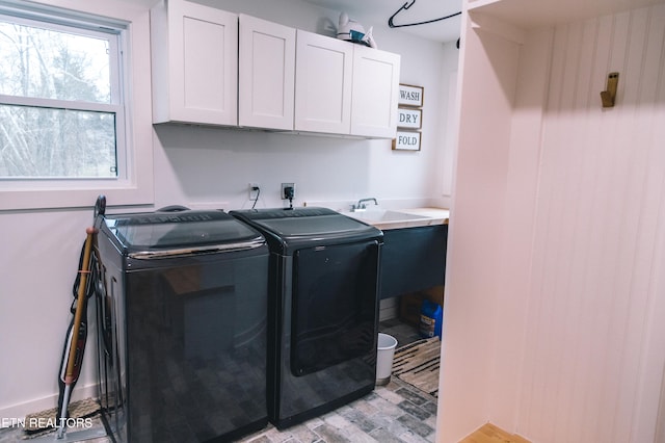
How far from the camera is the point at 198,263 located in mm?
1733

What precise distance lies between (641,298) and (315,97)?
77.7 inches

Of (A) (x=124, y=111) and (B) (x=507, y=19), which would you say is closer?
(B) (x=507, y=19)

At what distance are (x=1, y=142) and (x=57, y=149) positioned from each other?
0.23 meters

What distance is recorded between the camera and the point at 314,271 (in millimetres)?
2072

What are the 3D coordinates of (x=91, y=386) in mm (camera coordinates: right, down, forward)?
(-1301, 891, 2295)

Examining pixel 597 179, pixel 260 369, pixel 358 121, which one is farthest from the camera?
pixel 358 121

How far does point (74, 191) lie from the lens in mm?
2137

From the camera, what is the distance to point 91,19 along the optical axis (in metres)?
2.13

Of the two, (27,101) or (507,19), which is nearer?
(507,19)

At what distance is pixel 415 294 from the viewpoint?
3574mm

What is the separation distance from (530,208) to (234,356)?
1.37 metres

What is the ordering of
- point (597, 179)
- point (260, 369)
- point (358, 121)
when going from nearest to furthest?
point (597, 179), point (260, 369), point (358, 121)

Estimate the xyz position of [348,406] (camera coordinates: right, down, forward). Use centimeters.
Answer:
(9, 100, 230)

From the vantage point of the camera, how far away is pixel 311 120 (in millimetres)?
2617

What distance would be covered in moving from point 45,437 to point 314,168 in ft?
6.96

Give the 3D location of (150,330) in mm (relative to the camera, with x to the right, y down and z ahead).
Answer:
(-715, 426, 1664)

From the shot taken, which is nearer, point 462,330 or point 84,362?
point 462,330

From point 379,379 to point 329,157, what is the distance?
1.56 m

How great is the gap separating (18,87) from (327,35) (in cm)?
186

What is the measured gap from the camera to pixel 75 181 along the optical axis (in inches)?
87.5

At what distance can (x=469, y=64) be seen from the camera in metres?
1.34

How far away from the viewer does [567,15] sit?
1.31 metres
